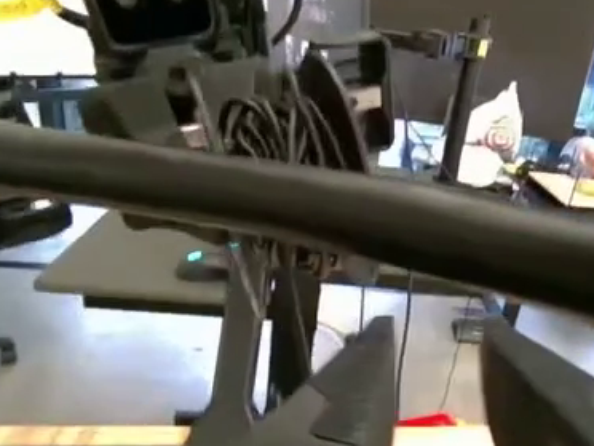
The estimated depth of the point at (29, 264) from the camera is 2.81 m.
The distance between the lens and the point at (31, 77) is 2.67 m.
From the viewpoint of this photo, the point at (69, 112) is 2.93 m away.
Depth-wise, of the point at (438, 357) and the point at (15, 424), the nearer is the point at (15, 424).
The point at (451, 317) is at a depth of 2.60 m.
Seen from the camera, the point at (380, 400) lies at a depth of 0.07 m.
